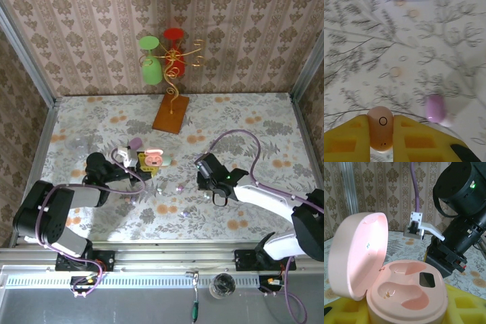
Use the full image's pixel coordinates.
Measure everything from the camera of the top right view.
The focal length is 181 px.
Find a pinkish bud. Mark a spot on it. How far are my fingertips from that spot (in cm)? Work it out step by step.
Where the fingertips would meet: at (380, 126), depth ≈ 9.3 cm
Pinkish bud: at (380, 130), depth ≈ 8.4 cm
Forward = object depth - fingertip depth = 8.4 - 9.3 = -0.9 cm
Right of the fingertips ≈ 0.0 cm
Down from the fingertips ≈ -0.1 cm
Distance = sqrt(forward^2 + right^2 + down^2) = sqrt((-0.9)^2 + 0.0^2 + (-0.1)^2) = 0.9 cm
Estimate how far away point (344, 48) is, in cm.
16.8
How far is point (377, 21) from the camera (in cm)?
16.7
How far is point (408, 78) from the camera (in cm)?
15.6
